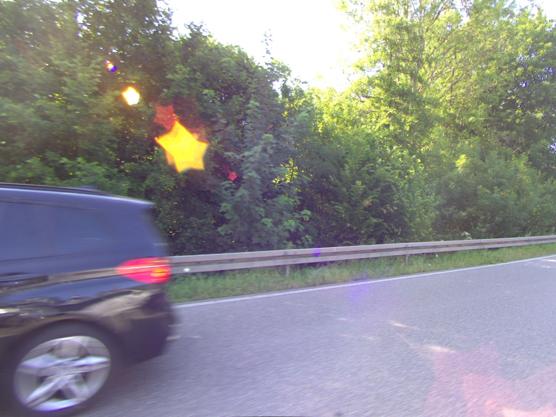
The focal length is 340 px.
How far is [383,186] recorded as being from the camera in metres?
11.7

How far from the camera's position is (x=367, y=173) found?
11.6 meters

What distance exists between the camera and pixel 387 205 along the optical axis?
1119cm

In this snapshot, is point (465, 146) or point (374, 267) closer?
point (374, 267)

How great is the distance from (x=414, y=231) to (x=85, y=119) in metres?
9.53

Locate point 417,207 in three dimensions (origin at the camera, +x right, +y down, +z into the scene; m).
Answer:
(4.46, -0.03, 10.98)

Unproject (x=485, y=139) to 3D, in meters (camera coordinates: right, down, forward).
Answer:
(15.48, -4.92, 25.71)

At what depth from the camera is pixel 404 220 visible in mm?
11397

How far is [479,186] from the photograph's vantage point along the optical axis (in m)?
16.1

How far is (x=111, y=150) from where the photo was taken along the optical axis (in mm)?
8874

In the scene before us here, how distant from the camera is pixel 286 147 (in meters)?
8.75

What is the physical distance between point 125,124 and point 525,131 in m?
33.7

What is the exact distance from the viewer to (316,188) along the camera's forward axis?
1141 cm

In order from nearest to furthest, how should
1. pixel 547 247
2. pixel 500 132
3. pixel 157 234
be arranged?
pixel 157 234 < pixel 547 247 < pixel 500 132

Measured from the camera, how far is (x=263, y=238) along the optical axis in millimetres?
8438

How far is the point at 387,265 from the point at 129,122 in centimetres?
811

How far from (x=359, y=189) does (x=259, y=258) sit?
4559 millimetres

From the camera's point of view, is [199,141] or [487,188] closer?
[199,141]

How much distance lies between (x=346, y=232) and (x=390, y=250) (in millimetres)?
2104

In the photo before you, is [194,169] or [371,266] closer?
[371,266]

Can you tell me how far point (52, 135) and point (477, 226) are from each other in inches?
612

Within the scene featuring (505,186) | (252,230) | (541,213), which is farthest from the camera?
(541,213)

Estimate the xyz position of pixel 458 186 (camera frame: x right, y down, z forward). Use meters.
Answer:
(8.59, -1.00, 16.36)
